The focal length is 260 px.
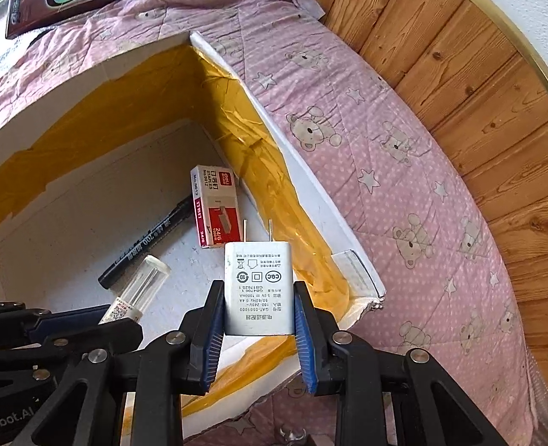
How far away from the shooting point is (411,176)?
31.0 cm

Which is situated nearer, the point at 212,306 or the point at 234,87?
the point at 212,306

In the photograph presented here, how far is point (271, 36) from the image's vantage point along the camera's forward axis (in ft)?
1.057

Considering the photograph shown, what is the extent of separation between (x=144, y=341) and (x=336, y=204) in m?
0.234

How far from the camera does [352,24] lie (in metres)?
0.337

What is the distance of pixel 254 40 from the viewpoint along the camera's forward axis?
31.3 centimetres

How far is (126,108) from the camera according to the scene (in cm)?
18.2

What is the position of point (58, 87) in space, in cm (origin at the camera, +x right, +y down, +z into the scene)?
(-14.9, -9.5, 11.7)

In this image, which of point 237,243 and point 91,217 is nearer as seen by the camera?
point 237,243

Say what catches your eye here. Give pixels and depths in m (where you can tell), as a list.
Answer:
- white USB charger plug [258, 285]: 0.109 m
- wood-panelled wall [491, 93]
- pink bear-print quilt [406, 170]: 0.311 m

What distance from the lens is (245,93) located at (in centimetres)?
14.4

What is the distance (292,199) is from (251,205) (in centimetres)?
8.6

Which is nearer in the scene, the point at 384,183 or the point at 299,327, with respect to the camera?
the point at 299,327

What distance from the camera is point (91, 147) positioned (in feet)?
0.633

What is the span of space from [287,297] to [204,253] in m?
0.140

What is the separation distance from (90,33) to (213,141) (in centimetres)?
32.7

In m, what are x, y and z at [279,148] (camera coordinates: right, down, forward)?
(0.003, -0.042, 0.146)

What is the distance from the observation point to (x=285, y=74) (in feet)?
1.004
